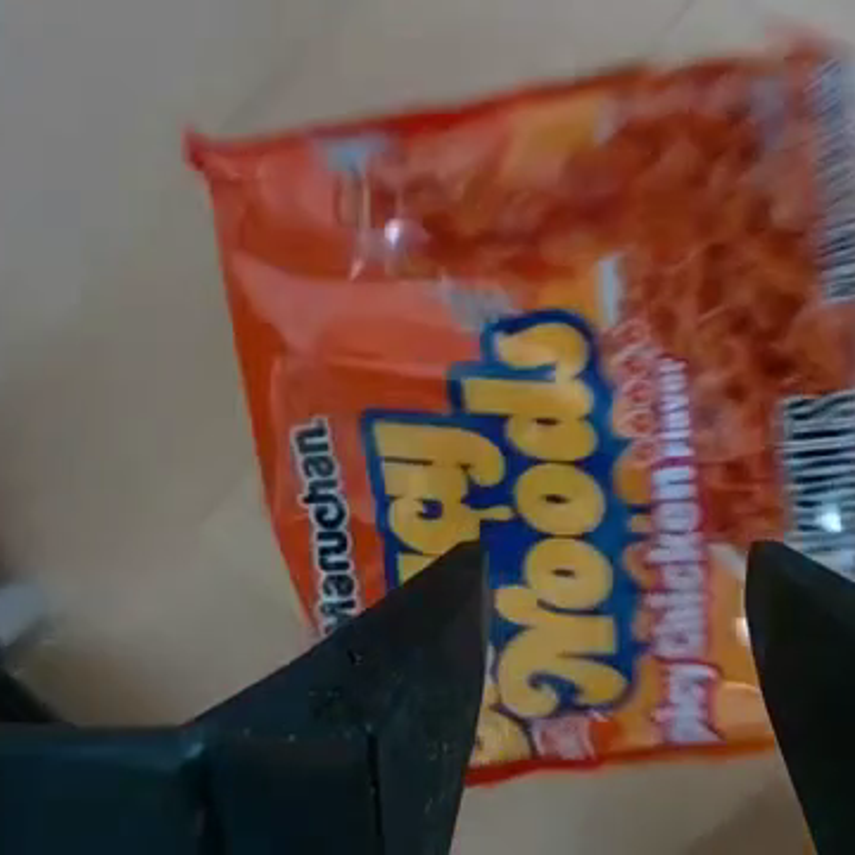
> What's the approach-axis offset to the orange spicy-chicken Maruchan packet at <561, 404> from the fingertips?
The orange spicy-chicken Maruchan packet at <561, 404>: 0.026 meters.
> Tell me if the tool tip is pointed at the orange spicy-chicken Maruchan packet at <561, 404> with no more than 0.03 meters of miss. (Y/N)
Y
